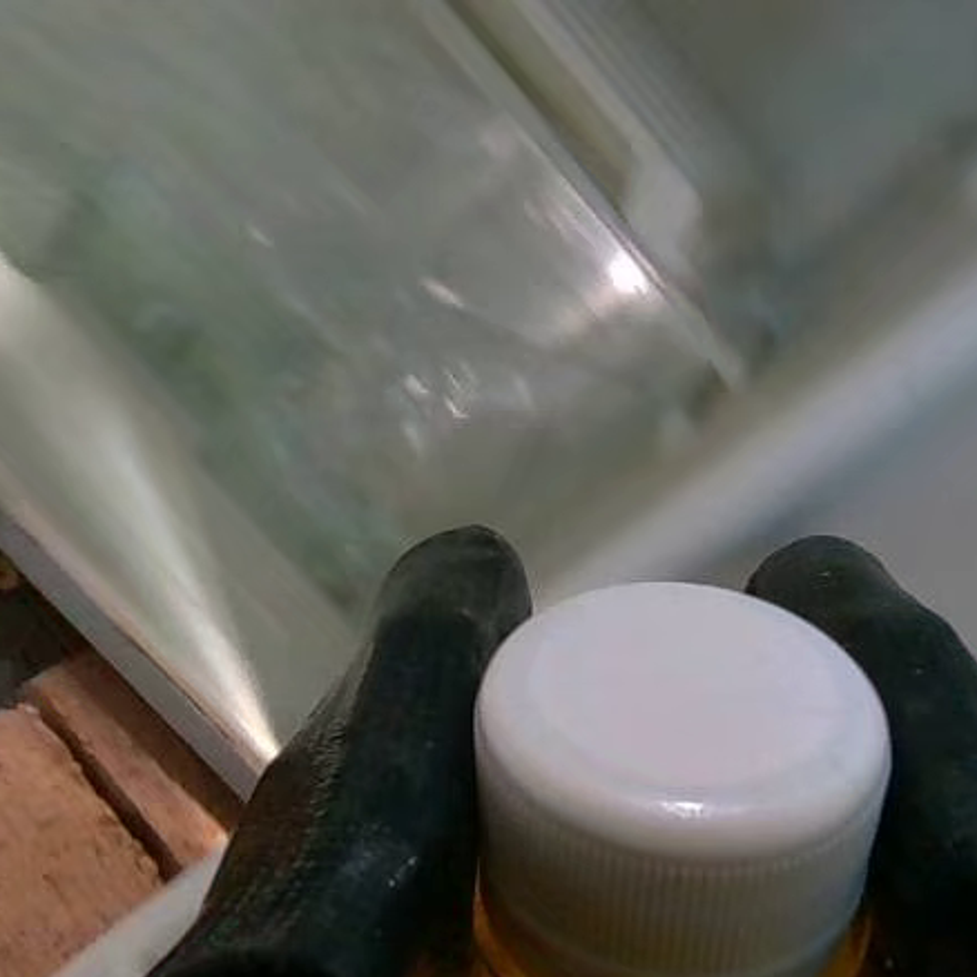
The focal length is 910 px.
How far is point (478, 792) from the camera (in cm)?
6.3
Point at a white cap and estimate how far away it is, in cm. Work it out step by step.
Pixel: (681, 746)
Opposite edges: (478, 761), (869, 850)
Size in the image = sqrt((869 - 478)^2 + (850 - 761)^2) = 401 px
Actual size ≈ 2.6 cm
Depth = focal length * actual size / size in the image = 910 * 2.6 / 401 = 5.9 cm
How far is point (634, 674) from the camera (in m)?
0.07
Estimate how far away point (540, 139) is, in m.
0.31
